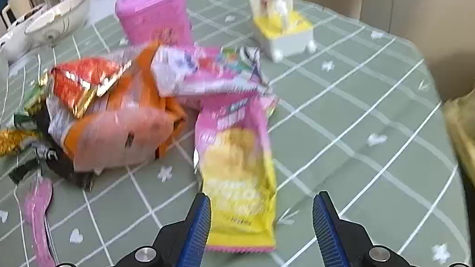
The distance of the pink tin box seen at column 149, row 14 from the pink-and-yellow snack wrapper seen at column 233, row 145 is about 17.9 cm.
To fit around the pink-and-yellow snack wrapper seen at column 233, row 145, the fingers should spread 5.3 cm.
